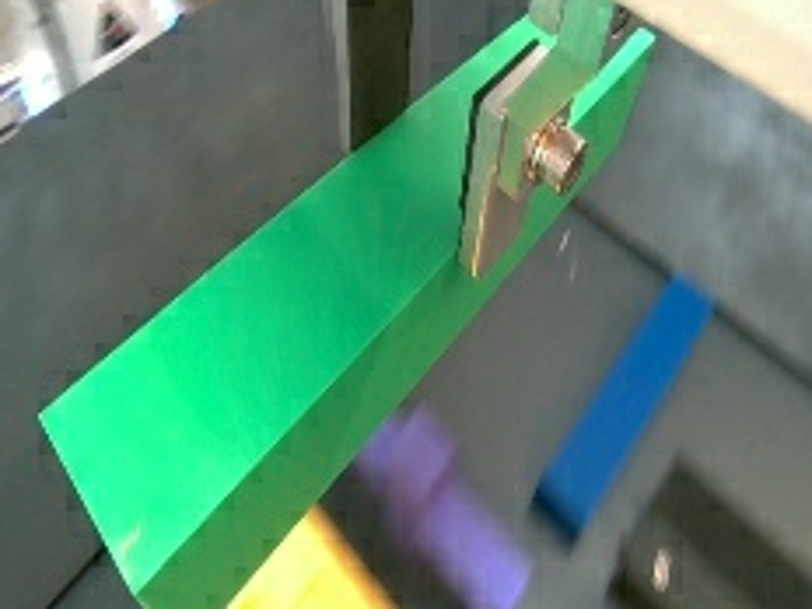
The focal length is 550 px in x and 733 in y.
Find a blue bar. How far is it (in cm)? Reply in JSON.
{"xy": [596, 449], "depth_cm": 38.7}
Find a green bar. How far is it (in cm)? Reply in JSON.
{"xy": [211, 432], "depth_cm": 12.6}
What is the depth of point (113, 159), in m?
0.383
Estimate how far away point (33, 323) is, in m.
0.357
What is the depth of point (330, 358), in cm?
14.0
